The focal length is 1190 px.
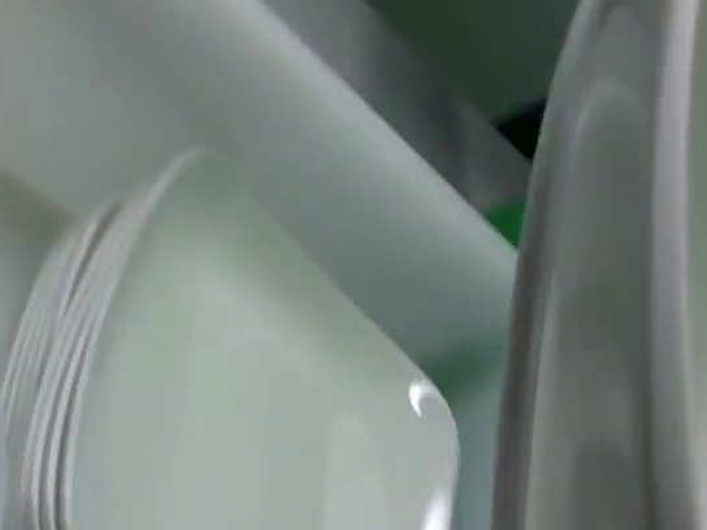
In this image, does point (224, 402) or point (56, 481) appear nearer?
point (56, 481)

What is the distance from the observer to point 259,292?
57.2cm

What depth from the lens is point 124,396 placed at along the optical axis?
0.472 m

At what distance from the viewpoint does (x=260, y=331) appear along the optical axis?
1.854ft

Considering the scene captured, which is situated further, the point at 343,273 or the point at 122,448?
the point at 343,273

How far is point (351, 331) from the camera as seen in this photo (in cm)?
60.5

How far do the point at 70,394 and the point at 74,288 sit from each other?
6.0cm

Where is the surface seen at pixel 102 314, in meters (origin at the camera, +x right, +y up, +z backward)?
(-0.101, -0.019, -0.473)

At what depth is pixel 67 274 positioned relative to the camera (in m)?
0.505

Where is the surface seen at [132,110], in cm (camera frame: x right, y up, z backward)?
(-10.2, 7.2, -55.3)

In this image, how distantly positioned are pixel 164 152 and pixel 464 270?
176 mm

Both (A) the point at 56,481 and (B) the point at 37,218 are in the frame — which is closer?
(A) the point at 56,481

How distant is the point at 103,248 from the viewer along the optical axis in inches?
19.75

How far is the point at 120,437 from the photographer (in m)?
0.462

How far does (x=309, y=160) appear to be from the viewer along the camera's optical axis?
58.3 cm

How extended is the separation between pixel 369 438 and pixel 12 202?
212 millimetres

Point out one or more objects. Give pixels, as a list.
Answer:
- plate [629, 263]

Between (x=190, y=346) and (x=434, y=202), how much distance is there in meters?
0.160
